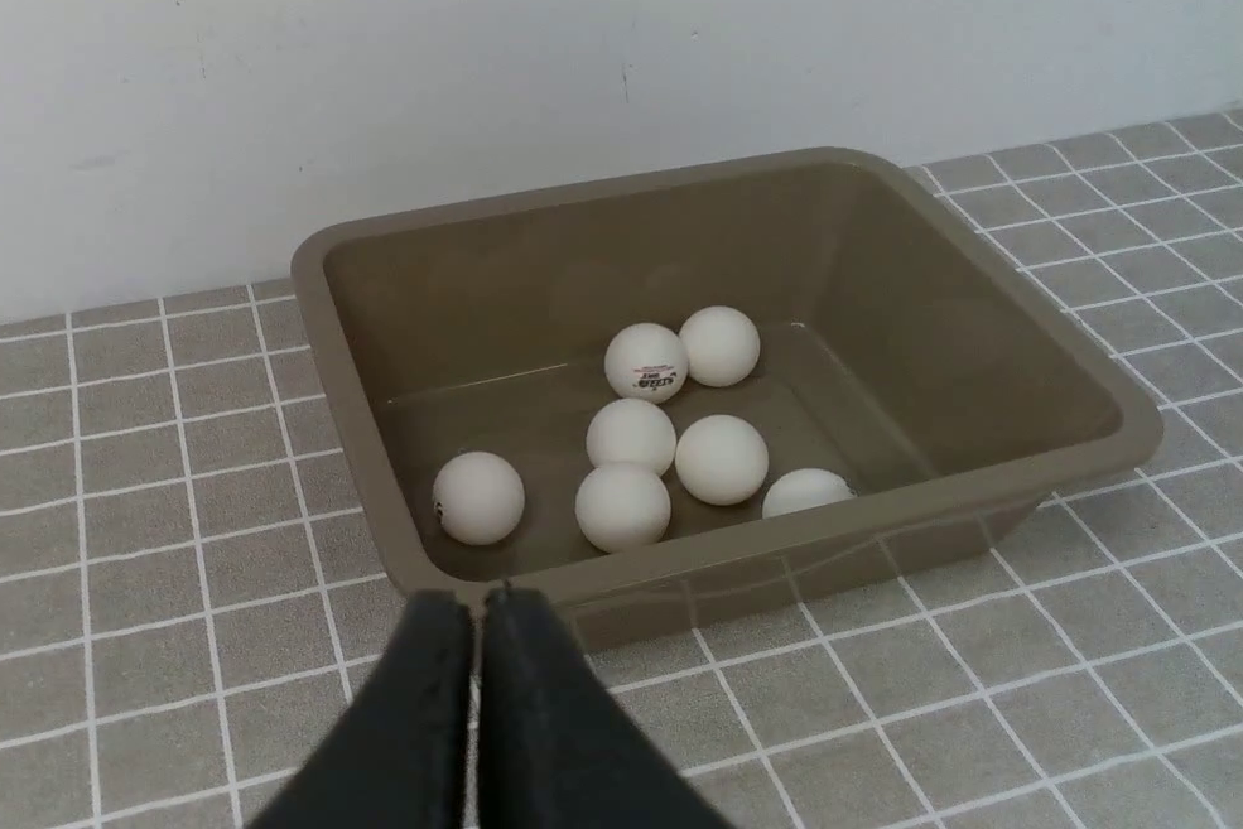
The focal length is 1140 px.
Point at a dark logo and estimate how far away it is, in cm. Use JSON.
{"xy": [650, 381], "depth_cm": 54.7}
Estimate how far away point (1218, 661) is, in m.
0.464
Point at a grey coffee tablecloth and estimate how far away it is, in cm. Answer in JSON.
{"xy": [18, 528], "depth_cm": 49.6}
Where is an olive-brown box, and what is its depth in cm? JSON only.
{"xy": [1103, 440], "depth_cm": 41.4}
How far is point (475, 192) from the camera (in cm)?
64.4
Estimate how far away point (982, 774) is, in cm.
42.1
